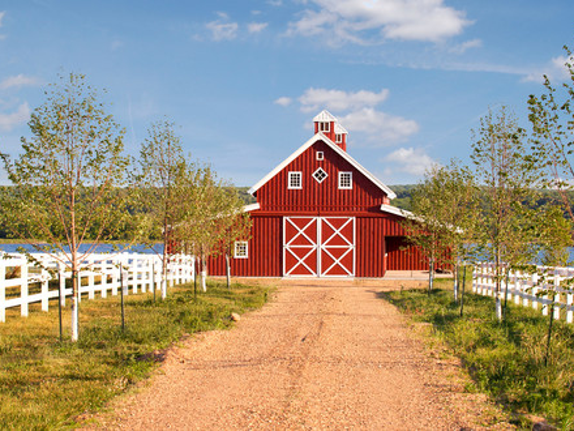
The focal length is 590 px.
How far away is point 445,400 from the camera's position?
7.64 m

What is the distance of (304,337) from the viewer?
1237cm

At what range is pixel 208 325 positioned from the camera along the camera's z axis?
13578mm

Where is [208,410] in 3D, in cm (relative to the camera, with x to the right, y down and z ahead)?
(-95, 236, 725)

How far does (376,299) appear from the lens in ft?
69.4

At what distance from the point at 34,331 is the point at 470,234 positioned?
40.3 ft

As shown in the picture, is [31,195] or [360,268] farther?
[360,268]

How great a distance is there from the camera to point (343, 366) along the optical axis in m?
9.62

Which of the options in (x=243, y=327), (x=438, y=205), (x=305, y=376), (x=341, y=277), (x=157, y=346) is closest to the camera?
(x=305, y=376)

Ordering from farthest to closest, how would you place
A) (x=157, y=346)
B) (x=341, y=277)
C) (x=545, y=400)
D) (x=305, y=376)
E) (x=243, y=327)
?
(x=341, y=277), (x=243, y=327), (x=157, y=346), (x=305, y=376), (x=545, y=400)

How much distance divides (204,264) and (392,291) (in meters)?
7.79

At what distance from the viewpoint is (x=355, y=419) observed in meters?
6.80

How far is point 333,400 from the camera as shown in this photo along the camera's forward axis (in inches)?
298

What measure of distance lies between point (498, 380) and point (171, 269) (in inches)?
801

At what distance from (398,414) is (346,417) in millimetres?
660

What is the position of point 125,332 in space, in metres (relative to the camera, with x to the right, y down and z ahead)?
(-3.17, 2.30, 11.91)

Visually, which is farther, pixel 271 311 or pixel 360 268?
pixel 360 268

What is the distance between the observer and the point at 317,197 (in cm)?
3274

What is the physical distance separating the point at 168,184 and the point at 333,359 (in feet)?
42.7

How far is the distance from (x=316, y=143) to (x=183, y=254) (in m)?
9.47

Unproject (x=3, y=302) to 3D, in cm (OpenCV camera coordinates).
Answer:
(-626, 192, 1350)

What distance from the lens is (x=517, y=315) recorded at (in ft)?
50.5

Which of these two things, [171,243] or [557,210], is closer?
[557,210]
